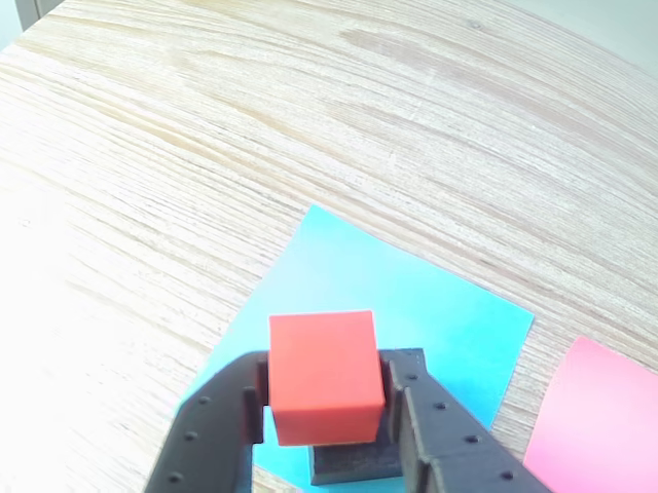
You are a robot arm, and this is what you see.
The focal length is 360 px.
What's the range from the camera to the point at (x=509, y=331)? I'd estimate 23.4 centimeters.
